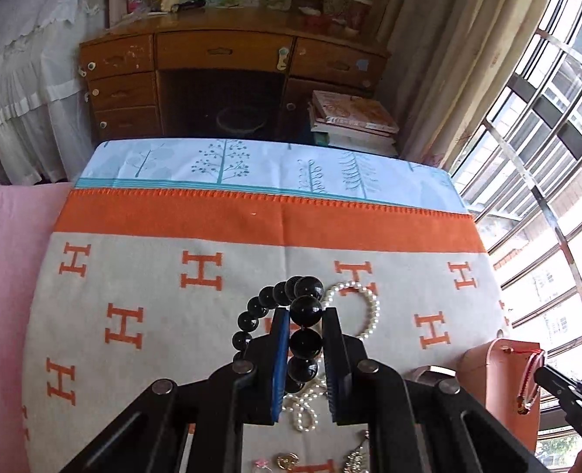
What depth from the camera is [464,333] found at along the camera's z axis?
10.93 inches

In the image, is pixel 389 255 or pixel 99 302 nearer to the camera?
pixel 99 302

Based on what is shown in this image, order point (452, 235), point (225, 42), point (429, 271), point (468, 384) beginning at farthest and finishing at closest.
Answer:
point (225, 42) → point (452, 235) → point (429, 271) → point (468, 384)

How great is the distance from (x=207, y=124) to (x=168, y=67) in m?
0.341

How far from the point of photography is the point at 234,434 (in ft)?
0.155

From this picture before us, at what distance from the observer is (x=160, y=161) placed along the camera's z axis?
14.10 inches

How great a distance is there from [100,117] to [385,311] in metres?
1.267

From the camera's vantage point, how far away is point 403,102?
0.753 m

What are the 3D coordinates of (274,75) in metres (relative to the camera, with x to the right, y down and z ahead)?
(-0.070, -0.595, 0.860)

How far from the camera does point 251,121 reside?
1.061 meters

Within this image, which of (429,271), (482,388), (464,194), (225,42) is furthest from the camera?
(464,194)

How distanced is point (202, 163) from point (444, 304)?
392 mm

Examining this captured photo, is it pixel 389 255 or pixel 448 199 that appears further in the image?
pixel 448 199

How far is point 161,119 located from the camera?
0.939m

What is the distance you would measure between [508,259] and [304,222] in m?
1.553

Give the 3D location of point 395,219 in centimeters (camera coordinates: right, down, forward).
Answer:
(15.1, -2.6, 36.5)

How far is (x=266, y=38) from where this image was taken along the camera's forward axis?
72.0 cm

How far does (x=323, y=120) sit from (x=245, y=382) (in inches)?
29.12

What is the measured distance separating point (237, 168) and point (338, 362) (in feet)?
1.114

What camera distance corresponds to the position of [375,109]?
30.65 inches

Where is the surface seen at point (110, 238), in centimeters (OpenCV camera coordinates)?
(-22.3, 0.1, 27.5)

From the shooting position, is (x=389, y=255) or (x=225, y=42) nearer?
(x=389, y=255)

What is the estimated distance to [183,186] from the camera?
0.338m
